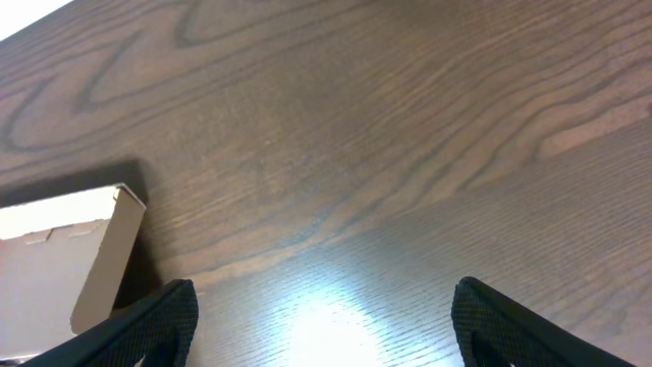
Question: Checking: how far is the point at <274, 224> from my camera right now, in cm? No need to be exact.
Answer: I'd estimate 34 centimeters.

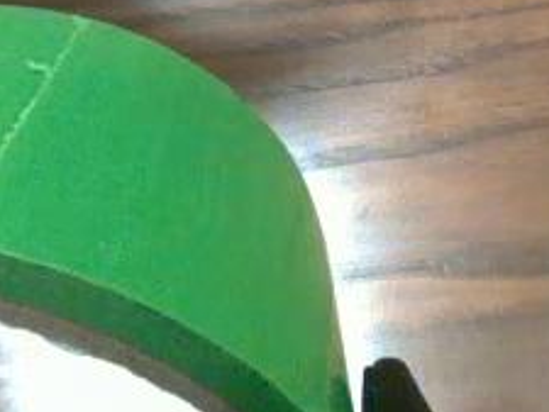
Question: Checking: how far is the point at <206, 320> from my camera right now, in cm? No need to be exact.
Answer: I'd estimate 7 centimeters.

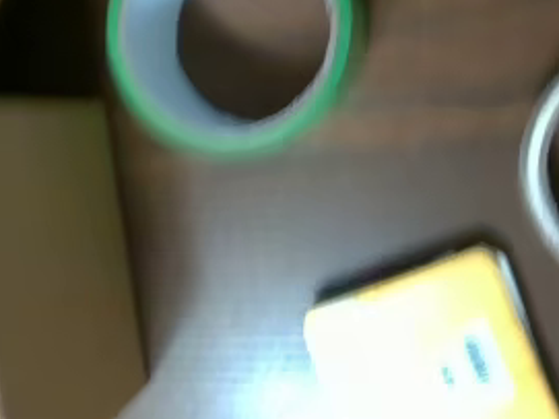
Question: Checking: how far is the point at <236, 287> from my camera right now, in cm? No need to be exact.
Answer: I'd estimate 30 centimeters.

